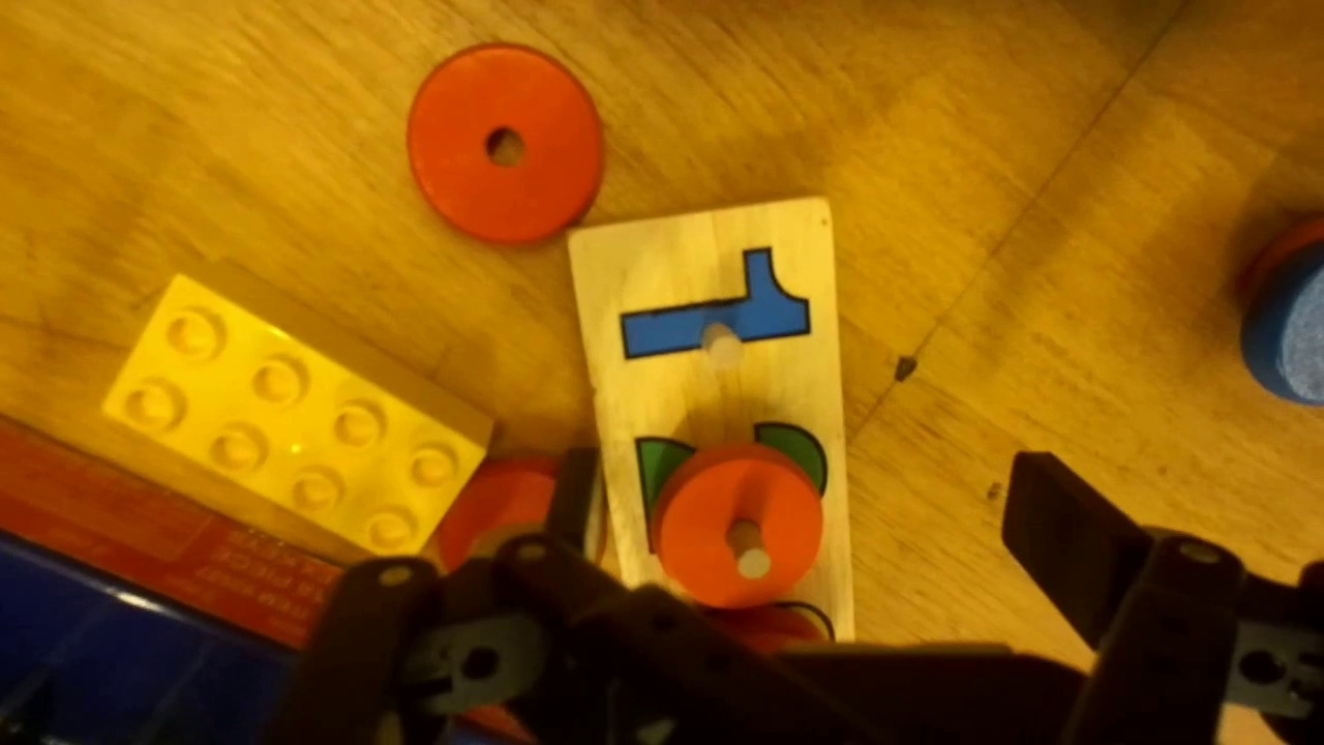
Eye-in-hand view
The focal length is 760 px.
The photo shows the pale wooden board at (664,262), relative to the yellow brick at (254,389), on the right.
In this shot, the vertical image direction of the yellow brick at (254,389) with respect to the pale wooden board at (664,262) is down.
